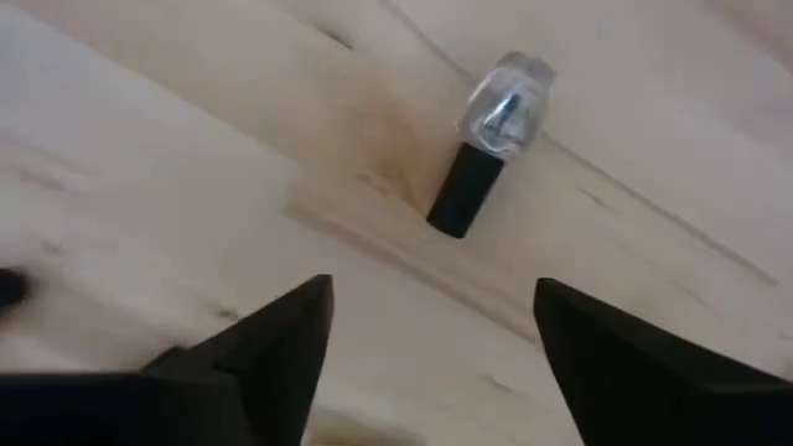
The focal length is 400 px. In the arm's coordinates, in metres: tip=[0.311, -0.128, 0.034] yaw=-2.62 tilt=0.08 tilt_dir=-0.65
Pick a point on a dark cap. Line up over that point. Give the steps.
Dark cap: at (466, 192)
Where the gripper would land: (427, 232)
Offset right in the image ≈ 0.013 m
Offset up in the image ≈ 0.018 m
Image right, in the arm's axes = (cos(yaw), sin(yaw)) = (cos(-2.62), sin(-2.62)) = (-0.867, -0.498)
Image up, in the arm's axes = (-sin(yaw), cos(yaw)) = (0.498, -0.867)
Move = offset right × image right + offset up × image up = 0.013 × (-0.867, -0.498) + 0.018 × (0.498, -0.867) = (-0.002, -0.022) m
Goal = tip + move = (0.311, -0.128) + (-0.002, -0.022) = (0.309, -0.150) m
Length of the move = √((-0.002)² + (-0.022)²) = 0.022 m
Lined up already (within 0.02 m)? 0.022 ≥ 0.02, so no
